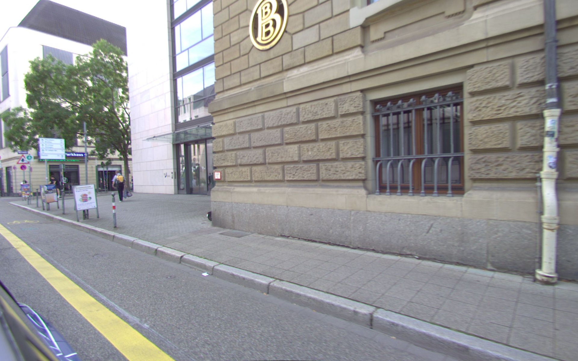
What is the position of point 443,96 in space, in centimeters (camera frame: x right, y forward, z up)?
(240, 453, 122)

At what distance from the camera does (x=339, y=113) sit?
18.3ft

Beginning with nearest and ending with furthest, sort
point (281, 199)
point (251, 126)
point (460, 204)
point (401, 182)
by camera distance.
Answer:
point (460, 204), point (401, 182), point (281, 199), point (251, 126)

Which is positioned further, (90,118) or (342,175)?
(90,118)

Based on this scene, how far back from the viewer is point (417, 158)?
196 inches

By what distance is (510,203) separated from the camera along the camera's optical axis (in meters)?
3.84

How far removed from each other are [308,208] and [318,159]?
97cm

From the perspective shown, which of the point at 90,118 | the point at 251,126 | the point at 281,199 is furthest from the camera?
the point at 90,118

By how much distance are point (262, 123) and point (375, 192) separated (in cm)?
300

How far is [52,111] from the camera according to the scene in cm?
2366

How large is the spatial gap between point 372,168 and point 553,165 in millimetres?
2395

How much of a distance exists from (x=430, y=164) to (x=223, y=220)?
5123mm

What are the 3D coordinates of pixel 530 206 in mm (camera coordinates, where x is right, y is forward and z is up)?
(3041, 3714, -330)

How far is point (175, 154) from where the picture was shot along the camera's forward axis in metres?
20.4

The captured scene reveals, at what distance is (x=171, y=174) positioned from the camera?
806 inches

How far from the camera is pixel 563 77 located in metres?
3.45

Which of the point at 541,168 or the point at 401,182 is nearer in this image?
the point at 541,168

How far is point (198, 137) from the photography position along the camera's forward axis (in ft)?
58.6

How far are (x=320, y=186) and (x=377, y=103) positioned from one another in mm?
1817

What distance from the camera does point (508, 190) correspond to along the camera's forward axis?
388 cm

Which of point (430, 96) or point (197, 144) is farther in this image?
point (197, 144)

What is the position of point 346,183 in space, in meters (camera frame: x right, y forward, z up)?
(1.14, 5.53, -0.08)

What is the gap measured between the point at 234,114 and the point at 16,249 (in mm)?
5932
